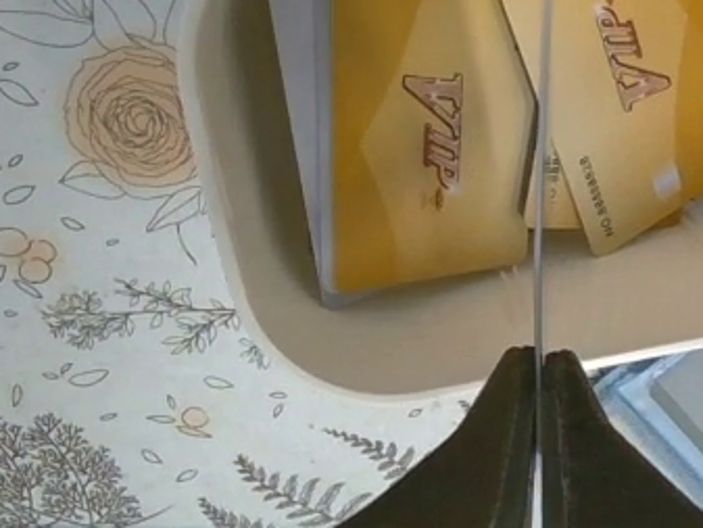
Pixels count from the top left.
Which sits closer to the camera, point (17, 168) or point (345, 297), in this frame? The nearer to the camera, of point (17, 168) and point (345, 297), is point (345, 297).
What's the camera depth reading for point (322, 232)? The camera's distance to point (322, 232) comes out to 21.1 centimetres.
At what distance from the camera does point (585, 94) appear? In this image, the depth of point (585, 94) is roughly 21.6 centimetres.
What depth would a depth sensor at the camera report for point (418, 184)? In camera coordinates, point (418, 184) has a depth of 21.5 centimetres.
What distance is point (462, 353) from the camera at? From where the picture was taken, point (462, 353) is about 20.3 centimetres away.
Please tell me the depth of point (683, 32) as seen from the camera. Measured from the camera, point (683, 32) is 21.7 centimetres away.
